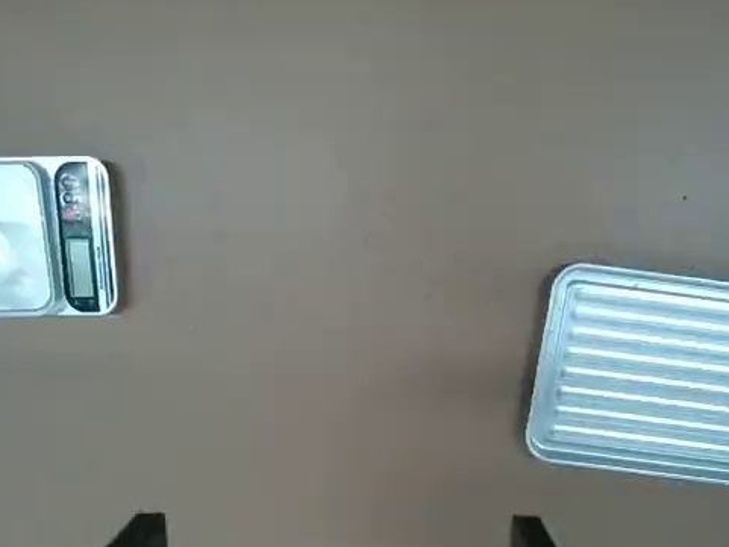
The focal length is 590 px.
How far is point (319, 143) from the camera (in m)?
0.547
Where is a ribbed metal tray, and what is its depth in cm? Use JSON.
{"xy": [669, 375], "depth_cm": 57.7}
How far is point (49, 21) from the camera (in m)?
0.533
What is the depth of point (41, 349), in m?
0.590
